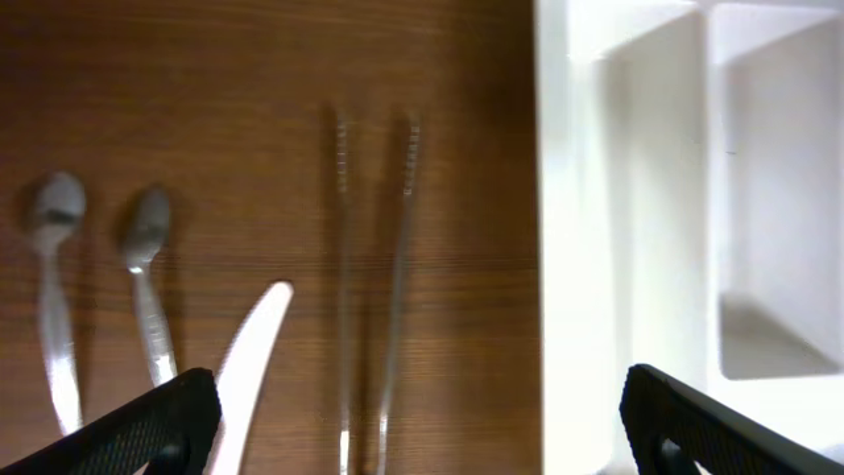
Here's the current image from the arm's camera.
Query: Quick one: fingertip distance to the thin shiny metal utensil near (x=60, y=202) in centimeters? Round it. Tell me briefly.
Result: Looks like 24 cm.
